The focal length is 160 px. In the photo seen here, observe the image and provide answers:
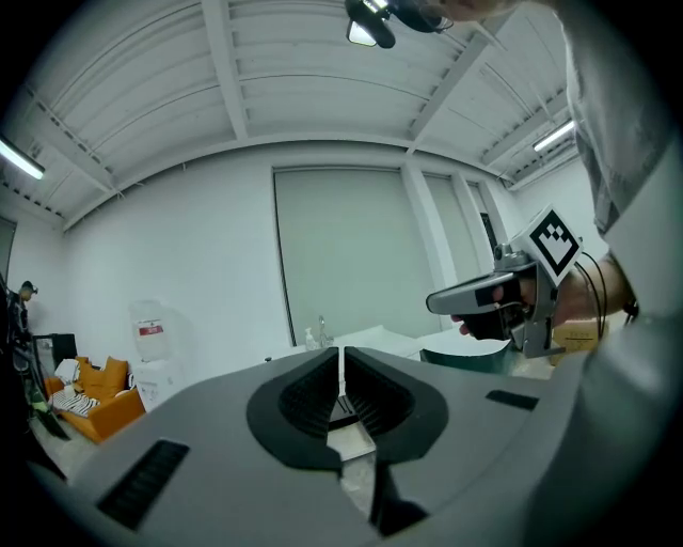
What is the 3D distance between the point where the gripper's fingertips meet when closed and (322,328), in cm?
108.2

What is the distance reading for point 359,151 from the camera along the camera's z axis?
1.586 m

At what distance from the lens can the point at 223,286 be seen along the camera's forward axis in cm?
108.4

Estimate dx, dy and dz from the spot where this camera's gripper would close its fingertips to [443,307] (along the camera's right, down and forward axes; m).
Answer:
(0.111, -0.012, 0.059)

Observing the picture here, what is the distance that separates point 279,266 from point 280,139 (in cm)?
126.6

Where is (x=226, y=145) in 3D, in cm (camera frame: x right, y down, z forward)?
(-111.1, -122.1, 111.0)

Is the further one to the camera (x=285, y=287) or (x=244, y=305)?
(x=285, y=287)

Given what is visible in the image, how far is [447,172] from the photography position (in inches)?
81.86

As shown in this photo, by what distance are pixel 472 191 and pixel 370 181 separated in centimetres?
221.4

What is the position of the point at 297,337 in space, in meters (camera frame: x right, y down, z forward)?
(-0.384, 0.552, 1.292)

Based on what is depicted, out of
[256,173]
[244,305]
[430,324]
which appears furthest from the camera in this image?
[430,324]

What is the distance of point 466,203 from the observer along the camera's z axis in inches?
79.98

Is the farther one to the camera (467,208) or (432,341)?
(467,208)

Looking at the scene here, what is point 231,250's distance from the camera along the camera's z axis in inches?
44.84

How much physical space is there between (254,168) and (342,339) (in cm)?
176.3

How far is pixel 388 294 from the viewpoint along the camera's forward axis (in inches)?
61.51

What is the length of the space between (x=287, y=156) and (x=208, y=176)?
82.4cm

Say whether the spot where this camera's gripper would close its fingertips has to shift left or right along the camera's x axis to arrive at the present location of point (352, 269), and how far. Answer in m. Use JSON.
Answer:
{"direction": "right", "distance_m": 0.091}

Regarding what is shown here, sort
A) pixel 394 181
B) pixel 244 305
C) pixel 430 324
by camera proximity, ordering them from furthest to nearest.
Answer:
pixel 394 181, pixel 430 324, pixel 244 305

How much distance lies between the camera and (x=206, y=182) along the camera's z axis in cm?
116.4

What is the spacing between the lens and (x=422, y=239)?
179.2 cm

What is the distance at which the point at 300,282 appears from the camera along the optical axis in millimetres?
1379

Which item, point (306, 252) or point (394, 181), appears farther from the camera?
point (394, 181)

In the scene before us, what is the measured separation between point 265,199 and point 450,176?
281.3 cm

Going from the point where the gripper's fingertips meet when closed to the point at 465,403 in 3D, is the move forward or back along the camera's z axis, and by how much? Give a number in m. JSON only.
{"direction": "back", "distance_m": 0.068}

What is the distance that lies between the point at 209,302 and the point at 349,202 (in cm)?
160.4

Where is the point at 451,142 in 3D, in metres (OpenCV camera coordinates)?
(1.639, -1.942, 1.734)
